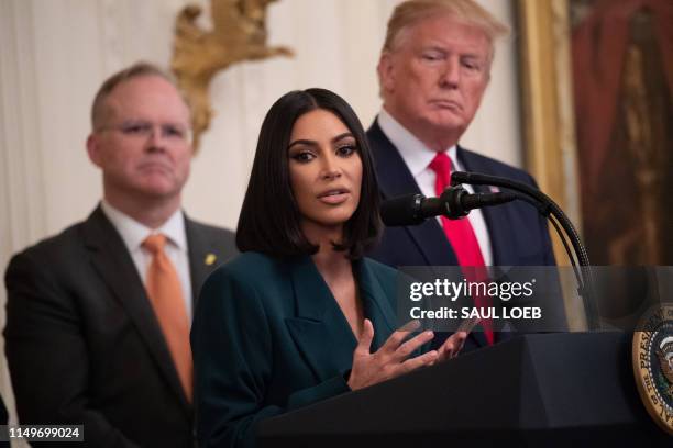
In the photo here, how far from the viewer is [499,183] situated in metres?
5.07

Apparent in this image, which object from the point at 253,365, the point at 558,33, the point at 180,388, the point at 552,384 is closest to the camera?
the point at 552,384

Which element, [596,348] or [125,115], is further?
[125,115]

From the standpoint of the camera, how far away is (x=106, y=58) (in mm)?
11484

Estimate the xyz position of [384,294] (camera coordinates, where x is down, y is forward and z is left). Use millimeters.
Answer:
(179, 5969, -121)

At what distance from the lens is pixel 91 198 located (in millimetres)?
11258

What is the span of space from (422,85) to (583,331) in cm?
351

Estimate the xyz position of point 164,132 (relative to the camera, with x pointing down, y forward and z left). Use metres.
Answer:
(-0.35, 9.13, 0.66)

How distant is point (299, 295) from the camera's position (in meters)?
5.63

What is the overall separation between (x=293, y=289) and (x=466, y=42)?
2.62m

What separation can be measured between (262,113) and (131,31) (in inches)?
40.0

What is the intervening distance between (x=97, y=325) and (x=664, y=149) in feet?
18.6

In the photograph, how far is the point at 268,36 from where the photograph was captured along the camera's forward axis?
12469mm

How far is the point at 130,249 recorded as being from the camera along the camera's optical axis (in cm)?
884

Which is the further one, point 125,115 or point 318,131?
point 125,115

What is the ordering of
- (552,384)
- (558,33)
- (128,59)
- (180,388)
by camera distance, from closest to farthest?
(552,384) → (180,388) → (128,59) → (558,33)

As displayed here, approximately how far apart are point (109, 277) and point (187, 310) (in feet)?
1.23

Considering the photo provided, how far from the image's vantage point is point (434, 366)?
4414 millimetres

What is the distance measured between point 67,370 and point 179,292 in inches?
32.8

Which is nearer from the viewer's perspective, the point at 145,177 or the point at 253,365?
the point at 253,365

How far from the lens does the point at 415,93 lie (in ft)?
26.5

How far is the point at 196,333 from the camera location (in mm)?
5574

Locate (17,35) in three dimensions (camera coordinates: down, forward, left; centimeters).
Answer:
(-88, 1105, 149)
